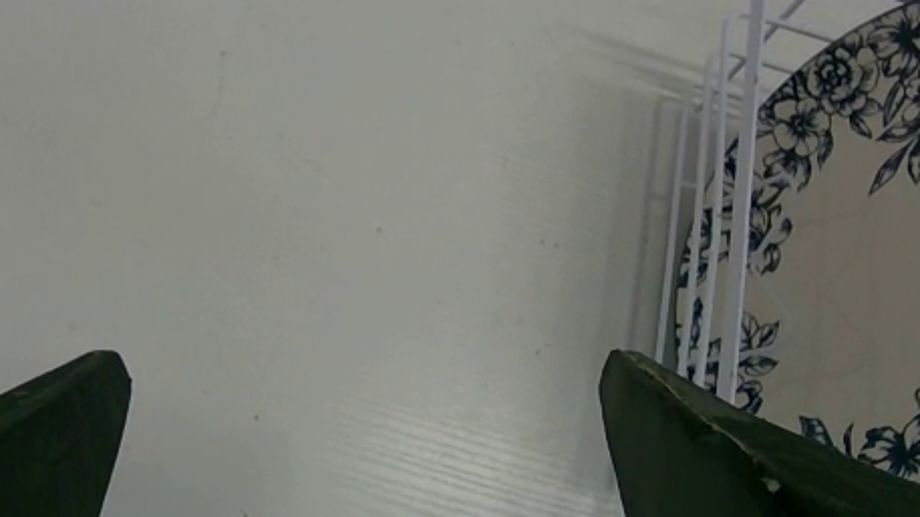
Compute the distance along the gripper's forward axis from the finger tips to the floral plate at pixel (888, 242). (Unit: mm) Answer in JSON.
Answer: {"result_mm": 126}
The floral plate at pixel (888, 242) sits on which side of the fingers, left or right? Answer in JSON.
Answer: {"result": "right"}
